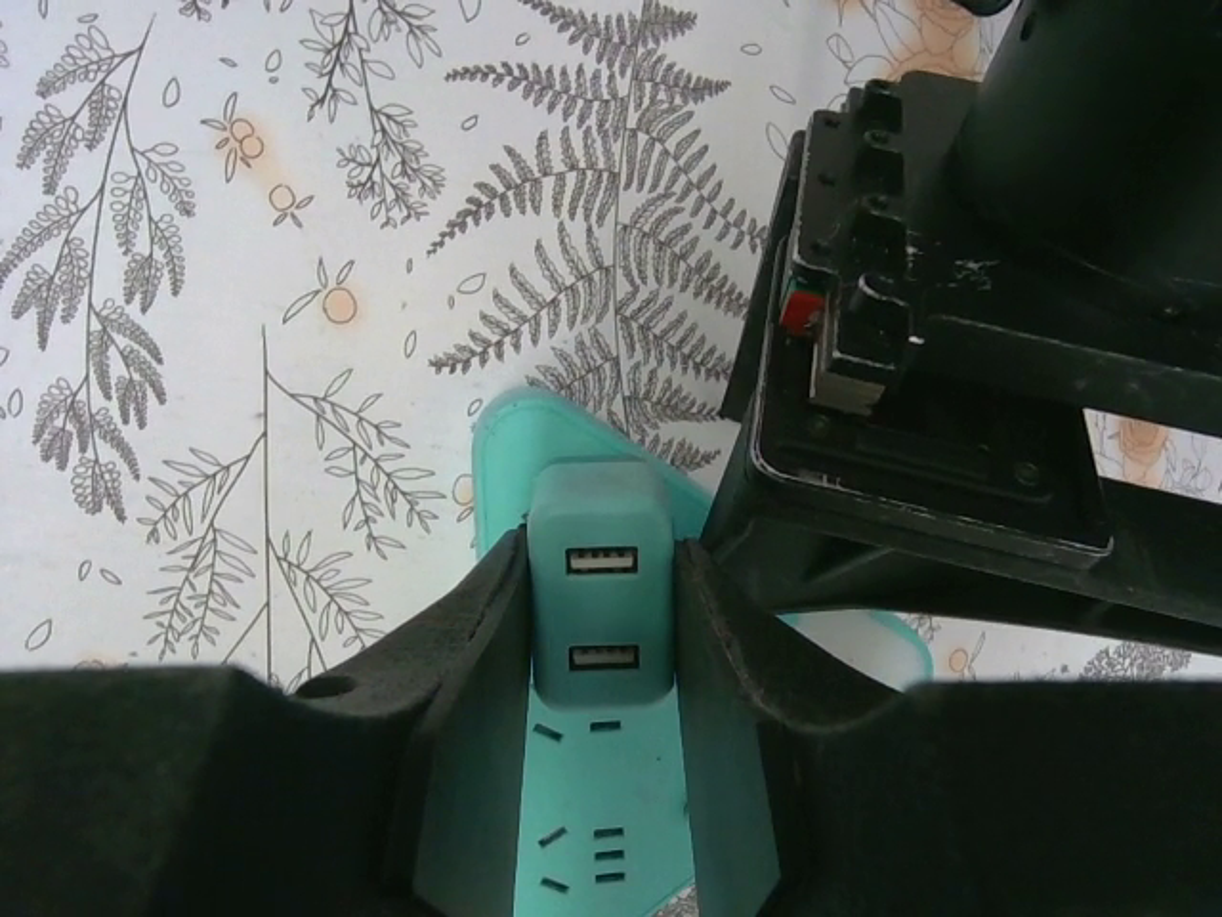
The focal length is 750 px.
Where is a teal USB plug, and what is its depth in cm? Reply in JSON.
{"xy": [600, 533], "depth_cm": 12.7}
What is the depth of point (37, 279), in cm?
16.6
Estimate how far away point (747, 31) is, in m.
0.211
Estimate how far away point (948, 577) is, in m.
0.141
